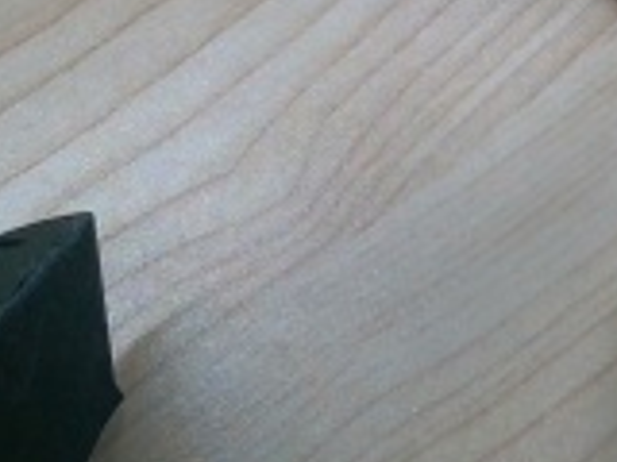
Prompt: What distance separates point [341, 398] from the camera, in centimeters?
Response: 10.4 centimeters

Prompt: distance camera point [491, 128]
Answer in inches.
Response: 4.8 inches

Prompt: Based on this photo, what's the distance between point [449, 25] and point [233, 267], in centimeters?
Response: 5.2 centimeters

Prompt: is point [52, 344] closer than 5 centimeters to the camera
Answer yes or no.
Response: no

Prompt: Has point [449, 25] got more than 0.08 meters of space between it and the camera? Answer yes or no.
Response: yes

